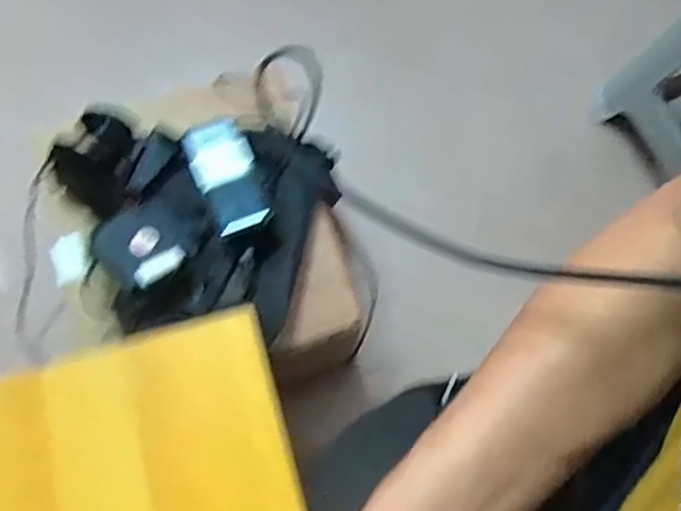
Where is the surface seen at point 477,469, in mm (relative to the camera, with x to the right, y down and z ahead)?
(59, 92, 285)

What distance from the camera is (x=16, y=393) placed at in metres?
0.373

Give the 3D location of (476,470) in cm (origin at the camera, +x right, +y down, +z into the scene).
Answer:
(5.9, 9.3, 28.5)

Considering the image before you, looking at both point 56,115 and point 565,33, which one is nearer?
point 56,115

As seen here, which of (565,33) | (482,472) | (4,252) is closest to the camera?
(482,472)

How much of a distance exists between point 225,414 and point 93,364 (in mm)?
82

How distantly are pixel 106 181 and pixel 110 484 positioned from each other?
361 millimetres

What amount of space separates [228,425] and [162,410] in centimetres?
3.9

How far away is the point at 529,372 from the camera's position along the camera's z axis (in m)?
0.299

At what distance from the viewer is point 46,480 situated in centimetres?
36.2

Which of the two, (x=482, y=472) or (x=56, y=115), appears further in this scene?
(x=56, y=115)

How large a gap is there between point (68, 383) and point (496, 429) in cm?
23.9

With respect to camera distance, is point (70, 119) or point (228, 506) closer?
point (228, 506)

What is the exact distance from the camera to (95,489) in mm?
364

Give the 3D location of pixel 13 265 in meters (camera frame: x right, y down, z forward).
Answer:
(-0.484, 0.014, 0.979)

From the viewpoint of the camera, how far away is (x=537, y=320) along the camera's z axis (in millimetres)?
316

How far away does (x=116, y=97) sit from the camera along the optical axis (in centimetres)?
110.3

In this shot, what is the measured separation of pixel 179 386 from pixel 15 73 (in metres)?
0.874

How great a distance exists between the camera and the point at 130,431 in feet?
1.218

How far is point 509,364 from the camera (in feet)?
1.004

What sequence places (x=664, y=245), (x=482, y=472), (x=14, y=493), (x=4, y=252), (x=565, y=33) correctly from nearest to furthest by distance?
(x=482, y=472) → (x=664, y=245) → (x=14, y=493) → (x=4, y=252) → (x=565, y=33)

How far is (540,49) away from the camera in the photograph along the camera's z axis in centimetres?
151.5

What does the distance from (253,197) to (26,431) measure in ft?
1.094
